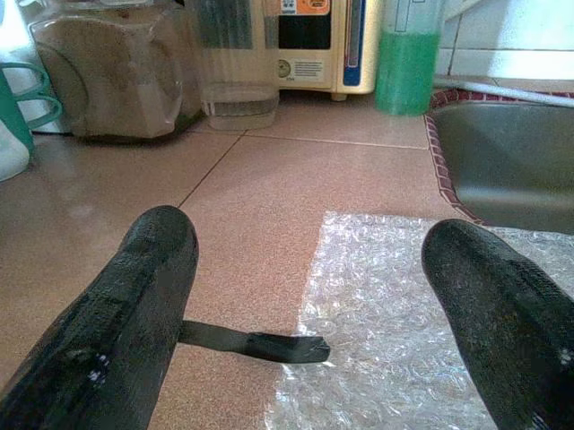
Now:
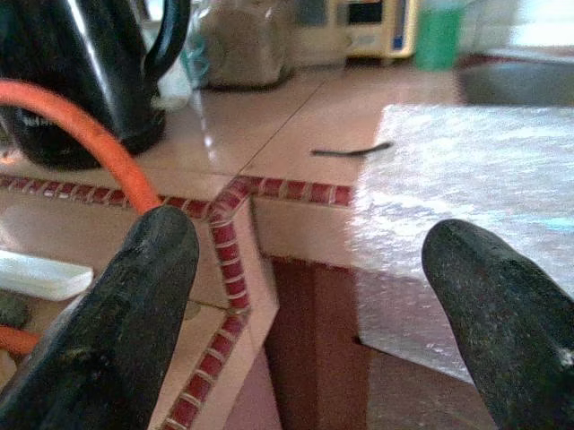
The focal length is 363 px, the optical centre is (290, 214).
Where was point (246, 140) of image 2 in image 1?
[73, 275]
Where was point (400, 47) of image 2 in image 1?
[355, 81]
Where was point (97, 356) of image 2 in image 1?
on the gripper
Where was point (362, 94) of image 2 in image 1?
[297, 160]
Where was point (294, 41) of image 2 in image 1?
[200, 70]
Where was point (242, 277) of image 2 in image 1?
out of view
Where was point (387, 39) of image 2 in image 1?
[338, 69]
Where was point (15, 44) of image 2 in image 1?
out of view
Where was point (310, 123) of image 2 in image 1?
[201, 229]
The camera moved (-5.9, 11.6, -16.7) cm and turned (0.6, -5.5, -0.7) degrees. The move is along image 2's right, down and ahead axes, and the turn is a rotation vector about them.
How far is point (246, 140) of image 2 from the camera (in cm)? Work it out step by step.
In image 1: (73, 275)
Lens distortion: small
Without the rotation = (73, 275) rotated by (-0.6, 5.5, 0.7) degrees = (117, 273)
Parallax in y = 273 − 140 = 133 px
Pixels from centre = 273 − 214 = 59 px
Depth = (focal length × move down − pixels from centre × move ahead) ÷ parallax = (363 × 11.6 − 59 × (-16.7)) ÷ 133 = (4210.8 − (-985.3)) ÷ 133 = 5196.1 ÷ 133 = 39.1 cm
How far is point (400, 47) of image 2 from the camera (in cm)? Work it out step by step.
In image 1: (355, 81)
Lens distortion: small
Without the rotation = (355, 81) rotated by (-0.6, 5.5, 0.7) degrees = (393, 83)
Parallax in y = 83 − 47 = 36 px
Pixels from centre = 83 − 214 = -131 px
Depth = (focal length × move down − pixels from centre × move ahead) ÷ parallax = (363 × 11.6 − (-131) × (-16.7)) ÷ 36 = (4210.8 − 2187.7) ÷ 36 = 2023.1 ÷ 36 = 56.2 cm
